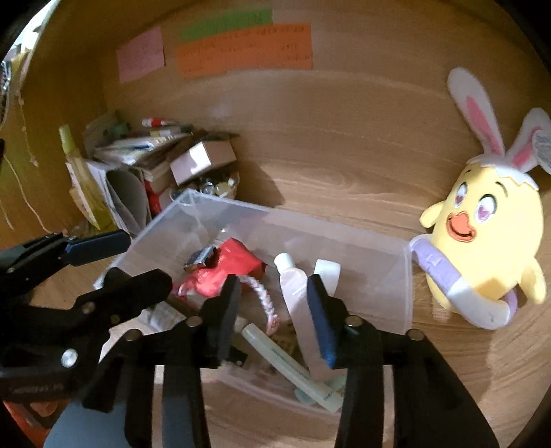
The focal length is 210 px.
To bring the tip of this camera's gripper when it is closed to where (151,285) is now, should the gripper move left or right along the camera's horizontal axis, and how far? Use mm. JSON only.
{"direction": "left", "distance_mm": 63}

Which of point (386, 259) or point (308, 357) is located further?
point (386, 259)

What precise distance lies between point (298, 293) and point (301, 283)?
1.0 centimetres

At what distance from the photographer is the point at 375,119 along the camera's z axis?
214 millimetres

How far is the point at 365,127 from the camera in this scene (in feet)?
0.744

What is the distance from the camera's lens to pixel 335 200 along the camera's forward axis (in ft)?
1.020

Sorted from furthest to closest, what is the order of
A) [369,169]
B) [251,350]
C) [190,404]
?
[369,169] → [251,350] → [190,404]

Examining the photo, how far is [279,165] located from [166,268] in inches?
8.39

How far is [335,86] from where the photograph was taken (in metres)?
0.207

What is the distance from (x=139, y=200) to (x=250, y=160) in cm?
18.6

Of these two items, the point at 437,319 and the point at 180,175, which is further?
the point at 180,175

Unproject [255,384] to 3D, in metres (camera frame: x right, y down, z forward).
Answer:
(-0.014, 0.138, 0.153)

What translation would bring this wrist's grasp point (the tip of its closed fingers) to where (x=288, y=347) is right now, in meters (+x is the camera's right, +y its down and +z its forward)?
(0.014, 0.069, 0.040)

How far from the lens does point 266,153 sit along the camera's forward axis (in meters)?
0.303

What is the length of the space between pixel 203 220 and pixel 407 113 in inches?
11.70

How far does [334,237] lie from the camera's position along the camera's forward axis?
0.673 ft

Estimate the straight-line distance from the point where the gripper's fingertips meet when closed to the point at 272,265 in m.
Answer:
0.128

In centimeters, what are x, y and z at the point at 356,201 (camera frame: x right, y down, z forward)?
(12.7, -4.2, 29.9)

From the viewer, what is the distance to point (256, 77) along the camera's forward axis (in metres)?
0.229

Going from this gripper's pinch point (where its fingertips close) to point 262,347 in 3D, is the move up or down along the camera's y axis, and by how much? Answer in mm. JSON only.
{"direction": "down", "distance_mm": 61}

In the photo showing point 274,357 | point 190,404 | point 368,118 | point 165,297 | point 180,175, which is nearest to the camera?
point 190,404

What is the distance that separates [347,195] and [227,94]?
231 millimetres

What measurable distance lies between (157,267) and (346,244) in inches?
8.25

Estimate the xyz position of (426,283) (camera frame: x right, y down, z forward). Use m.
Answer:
(0.204, 0.070, 0.218)

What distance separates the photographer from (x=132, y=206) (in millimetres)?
272

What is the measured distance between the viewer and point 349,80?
195mm
